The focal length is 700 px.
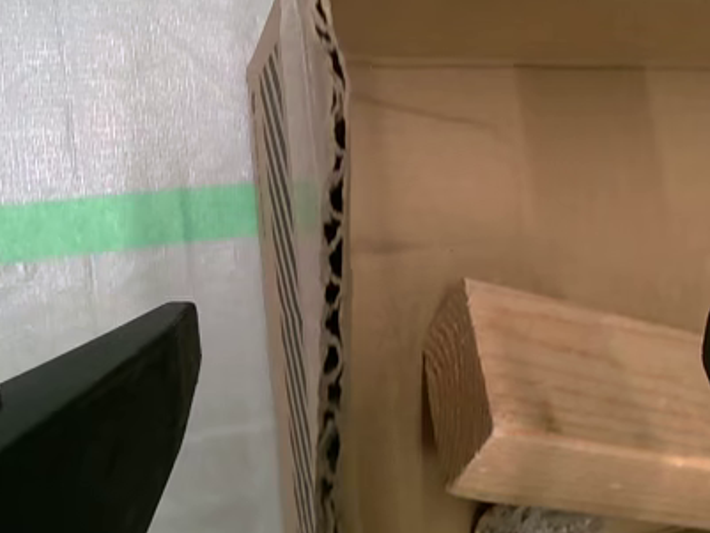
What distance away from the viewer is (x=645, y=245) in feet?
0.928

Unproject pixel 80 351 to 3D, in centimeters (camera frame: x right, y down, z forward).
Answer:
(-3.4, 1.0, 8.8)

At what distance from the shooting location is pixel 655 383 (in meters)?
0.225

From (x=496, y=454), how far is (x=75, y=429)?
14.4cm

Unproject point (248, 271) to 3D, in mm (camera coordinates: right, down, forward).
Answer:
(-37, 2, 249)

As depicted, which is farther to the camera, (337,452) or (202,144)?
(202,144)

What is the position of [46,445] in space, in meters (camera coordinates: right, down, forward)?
(-0.030, 0.017, 0.069)

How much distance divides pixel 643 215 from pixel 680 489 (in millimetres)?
115

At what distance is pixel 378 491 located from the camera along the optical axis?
0.822ft

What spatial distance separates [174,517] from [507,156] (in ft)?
0.578

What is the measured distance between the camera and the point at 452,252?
0.261 m

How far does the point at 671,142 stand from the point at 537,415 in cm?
15.6

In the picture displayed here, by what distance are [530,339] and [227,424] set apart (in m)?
0.107

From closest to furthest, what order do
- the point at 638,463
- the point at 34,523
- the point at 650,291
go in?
the point at 34,523 < the point at 638,463 < the point at 650,291

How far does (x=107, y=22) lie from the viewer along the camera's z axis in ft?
0.785

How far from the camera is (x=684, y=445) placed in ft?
0.684

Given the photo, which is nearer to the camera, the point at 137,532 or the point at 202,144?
the point at 137,532

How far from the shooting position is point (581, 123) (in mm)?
277

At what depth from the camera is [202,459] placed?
244mm

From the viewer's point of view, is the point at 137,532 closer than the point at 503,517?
Yes

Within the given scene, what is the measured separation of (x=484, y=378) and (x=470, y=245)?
74 millimetres

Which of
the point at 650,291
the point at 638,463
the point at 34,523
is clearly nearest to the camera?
the point at 34,523

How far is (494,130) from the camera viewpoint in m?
0.267
